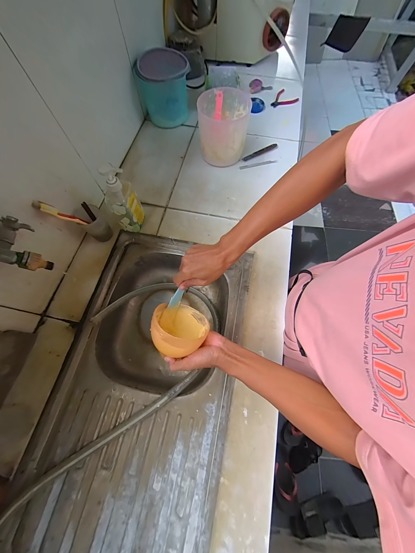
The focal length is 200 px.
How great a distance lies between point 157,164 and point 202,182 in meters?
0.197

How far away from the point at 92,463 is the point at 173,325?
1.031ft

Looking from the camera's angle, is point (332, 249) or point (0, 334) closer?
point (0, 334)

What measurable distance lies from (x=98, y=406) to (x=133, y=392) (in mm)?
78

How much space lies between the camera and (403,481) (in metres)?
0.199

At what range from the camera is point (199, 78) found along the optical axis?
85.6 cm

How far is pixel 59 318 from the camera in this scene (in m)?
0.507

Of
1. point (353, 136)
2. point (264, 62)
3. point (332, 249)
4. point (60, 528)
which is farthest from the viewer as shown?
point (332, 249)

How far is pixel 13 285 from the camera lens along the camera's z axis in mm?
423

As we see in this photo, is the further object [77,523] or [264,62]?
[264,62]

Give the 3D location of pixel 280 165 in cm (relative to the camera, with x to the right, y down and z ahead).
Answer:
(25.7, -38.9, 69.6)

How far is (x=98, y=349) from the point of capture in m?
0.546

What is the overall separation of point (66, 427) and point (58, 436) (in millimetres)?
20

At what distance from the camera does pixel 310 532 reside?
944 mm

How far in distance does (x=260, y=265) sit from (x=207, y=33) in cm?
103.2

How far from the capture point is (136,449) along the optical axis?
0.413 metres

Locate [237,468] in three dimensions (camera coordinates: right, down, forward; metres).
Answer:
(0.060, 0.384, 0.395)

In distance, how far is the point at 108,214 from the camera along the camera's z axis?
0.569 meters

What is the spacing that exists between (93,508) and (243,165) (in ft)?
3.123

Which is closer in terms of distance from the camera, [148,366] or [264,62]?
[148,366]

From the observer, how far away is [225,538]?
1.191 feet

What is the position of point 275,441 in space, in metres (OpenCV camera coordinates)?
(0.143, 0.347, 0.415)

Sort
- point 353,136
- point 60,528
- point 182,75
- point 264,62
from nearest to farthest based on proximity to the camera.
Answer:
1. point 353,136
2. point 60,528
3. point 182,75
4. point 264,62
